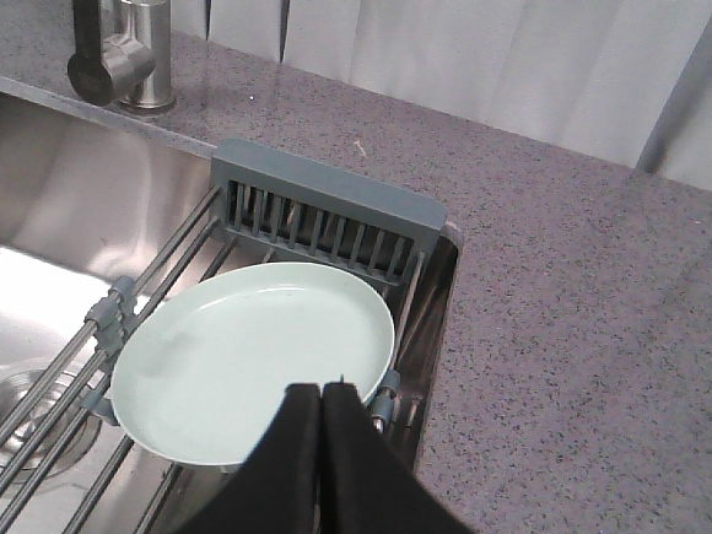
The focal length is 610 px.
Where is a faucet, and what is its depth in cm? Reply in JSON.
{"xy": [125, 68], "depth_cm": 46.5}
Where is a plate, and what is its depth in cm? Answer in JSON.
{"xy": [205, 371], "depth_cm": 41.2}
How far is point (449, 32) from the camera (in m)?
0.559
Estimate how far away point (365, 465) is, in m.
0.085
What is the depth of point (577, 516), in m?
0.310
